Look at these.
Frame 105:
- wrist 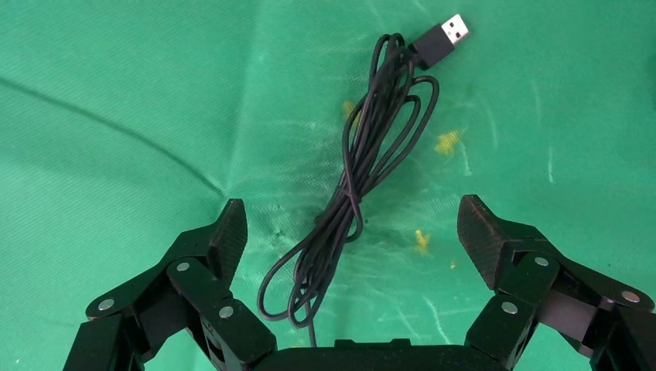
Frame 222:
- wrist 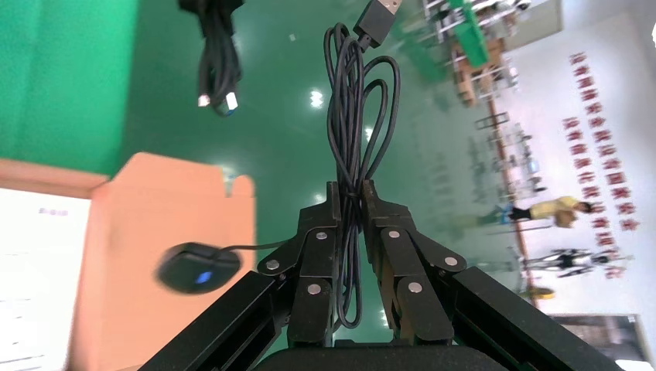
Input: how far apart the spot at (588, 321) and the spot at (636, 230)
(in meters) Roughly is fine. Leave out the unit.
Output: 1.27
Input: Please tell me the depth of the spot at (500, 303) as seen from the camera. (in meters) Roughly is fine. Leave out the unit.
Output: 0.08
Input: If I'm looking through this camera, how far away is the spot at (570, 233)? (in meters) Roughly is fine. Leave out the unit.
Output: 4.27
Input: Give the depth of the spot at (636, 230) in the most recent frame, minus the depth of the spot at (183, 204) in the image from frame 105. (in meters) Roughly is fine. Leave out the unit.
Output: 3.80
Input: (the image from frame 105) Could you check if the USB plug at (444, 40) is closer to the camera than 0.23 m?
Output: yes
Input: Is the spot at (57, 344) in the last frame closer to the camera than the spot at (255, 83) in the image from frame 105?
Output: no
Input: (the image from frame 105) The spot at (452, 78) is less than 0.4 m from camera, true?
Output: yes
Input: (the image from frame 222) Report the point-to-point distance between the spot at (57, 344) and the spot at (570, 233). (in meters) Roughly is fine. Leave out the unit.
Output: 5.18
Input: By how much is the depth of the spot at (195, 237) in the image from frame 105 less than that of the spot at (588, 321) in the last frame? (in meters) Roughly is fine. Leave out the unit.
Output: 4.09
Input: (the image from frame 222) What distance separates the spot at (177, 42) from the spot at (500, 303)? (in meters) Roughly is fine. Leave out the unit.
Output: 0.70
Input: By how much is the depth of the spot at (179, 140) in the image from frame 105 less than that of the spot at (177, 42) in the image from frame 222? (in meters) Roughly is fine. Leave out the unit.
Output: 0.47
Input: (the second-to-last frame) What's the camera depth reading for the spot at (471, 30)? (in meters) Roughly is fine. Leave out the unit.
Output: 0.17
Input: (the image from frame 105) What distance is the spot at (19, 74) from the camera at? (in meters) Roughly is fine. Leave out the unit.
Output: 0.14
